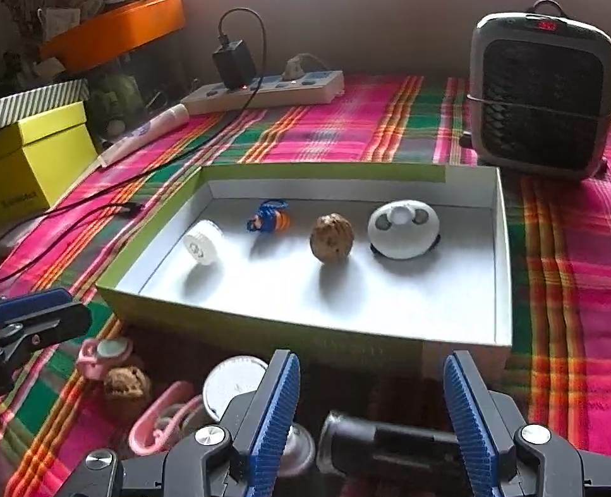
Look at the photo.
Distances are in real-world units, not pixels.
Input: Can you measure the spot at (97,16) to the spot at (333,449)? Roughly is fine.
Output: 26 inches.
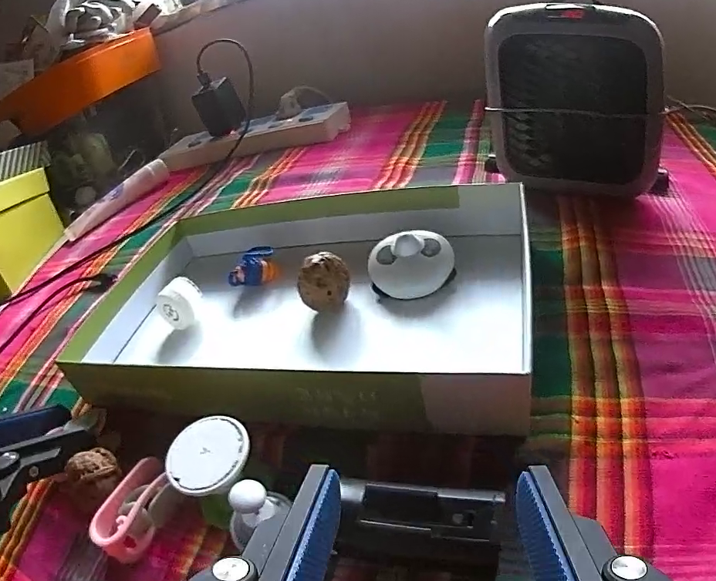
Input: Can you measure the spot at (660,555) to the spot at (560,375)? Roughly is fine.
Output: 3 inches.
